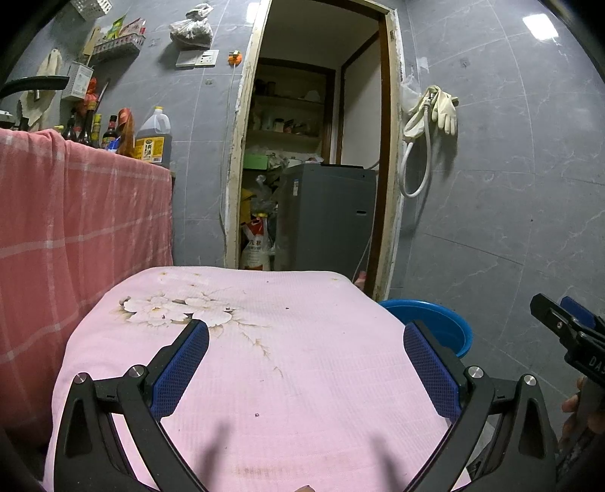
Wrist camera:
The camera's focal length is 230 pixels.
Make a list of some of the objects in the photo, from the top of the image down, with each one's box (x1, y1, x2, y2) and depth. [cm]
clear plastic bag: [400, 75, 422, 117], 79.2 cm
white rubber glove: [432, 89, 458, 135], 67.0 cm
plastic jug: [135, 106, 172, 168], 60.1 cm
green box: [243, 153, 268, 170], 182.1 cm
gray washing machine: [274, 163, 377, 280], 131.7 cm
clear plastic bag: [251, 174, 276, 215], 183.9 cm
red and white sack: [240, 217, 270, 271], 179.8 cm
pink checkered cloth: [44, 267, 448, 492], 18.9 cm
blue plastic basin: [379, 299, 473, 358], 48.1 cm

